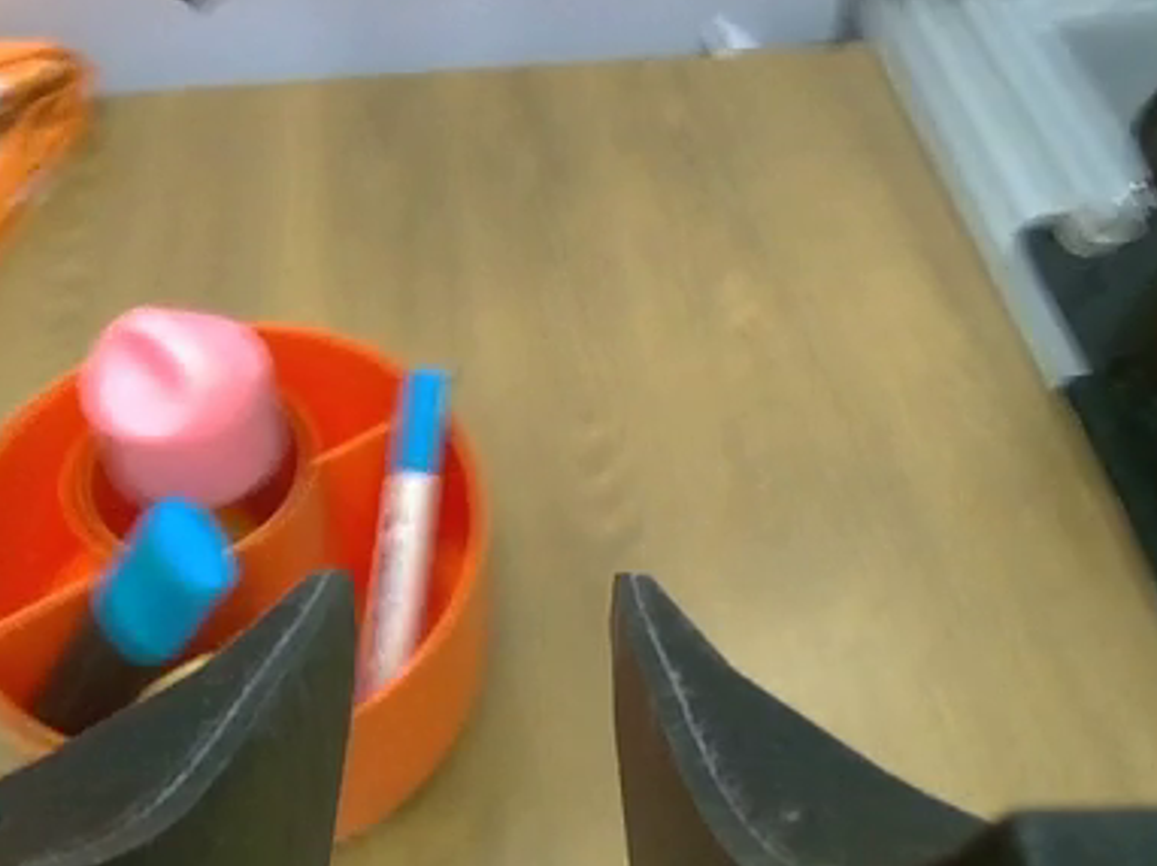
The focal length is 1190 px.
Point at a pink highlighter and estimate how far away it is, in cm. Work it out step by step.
Pixel: (177, 383)
Opposite edges: (83, 408), (280, 408)
Size in the image = 280 - 83 = 197 px
True size: about 4.5 cm
Distance = focal length * true size / size in the image = 1190 * 4.5 / 197 = 27.2 cm
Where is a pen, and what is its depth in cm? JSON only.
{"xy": [398, 579], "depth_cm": 32.9}
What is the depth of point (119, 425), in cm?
26.8
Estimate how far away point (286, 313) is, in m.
0.501
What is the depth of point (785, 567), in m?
0.425
